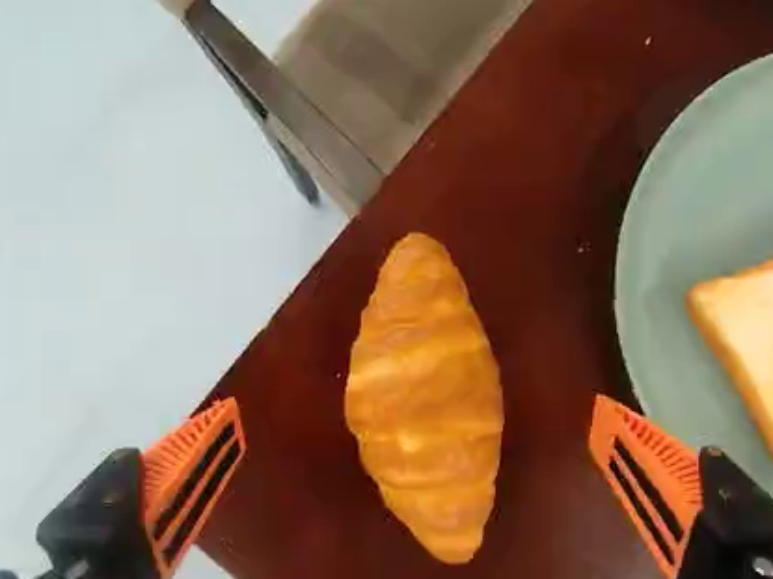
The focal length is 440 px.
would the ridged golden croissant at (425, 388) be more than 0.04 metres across yes
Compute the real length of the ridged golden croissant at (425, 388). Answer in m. 0.126
